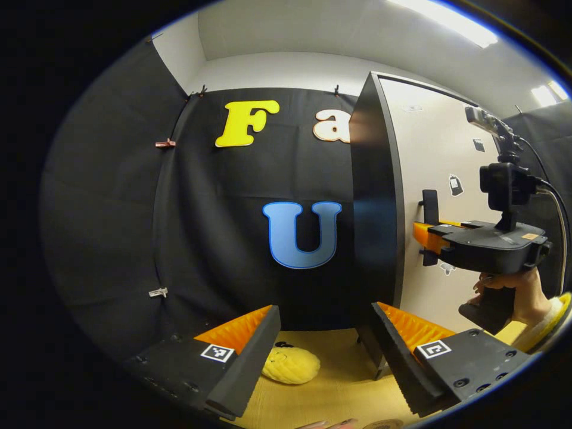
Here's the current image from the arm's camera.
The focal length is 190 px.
the depth at the handle at (x=431, y=207)? Use cm. Return JSON.
=> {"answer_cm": 24.1}
does the spot at pixel (x=307, y=109) exceed 100 cm in distance from the camera
Return JSON.
=> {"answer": false}
Could you estimate how far the spot at pixel (x=363, y=224) is from the camera? Use cm. Return JSON.
=> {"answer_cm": 48.8}
Checking: how far is the spot at pixel (x=322, y=251) from my camera right now? Use cm. Return JSON.
=> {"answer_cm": 73.3}
Tell me the distance between the camera and the spot at pixel (x=174, y=143). Use cm. Return JSON.
=> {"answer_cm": 72.4}
What's the distance between the handle at (x=431, y=207) and the spot at pixel (x=174, y=143)? Use cm. Return JSON.
=> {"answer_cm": 97.3}
Between the spot at pixel (x=307, y=109) and the spot at pixel (x=363, y=224), what's the distance? Use cm. Return JSON.
=> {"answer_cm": 70.1}
